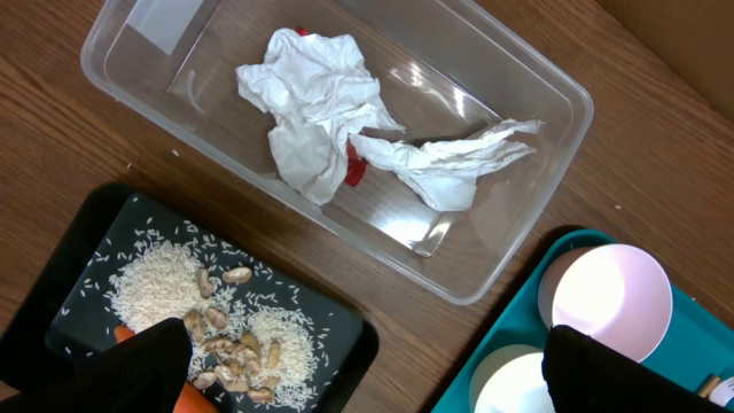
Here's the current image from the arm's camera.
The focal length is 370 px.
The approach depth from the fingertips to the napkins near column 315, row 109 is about 245 mm.
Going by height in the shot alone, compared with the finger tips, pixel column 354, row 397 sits lower.
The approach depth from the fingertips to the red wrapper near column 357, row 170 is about 231 mm.
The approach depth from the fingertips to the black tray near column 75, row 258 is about 190 mm.
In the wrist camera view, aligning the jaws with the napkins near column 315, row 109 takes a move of 44 mm left and 9 mm up.
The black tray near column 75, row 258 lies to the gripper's left.
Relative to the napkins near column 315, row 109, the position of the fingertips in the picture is lower.
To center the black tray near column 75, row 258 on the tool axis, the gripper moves 249 mm left and 104 mm down.
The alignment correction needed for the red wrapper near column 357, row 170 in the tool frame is 10 mm left and 40 mm down.
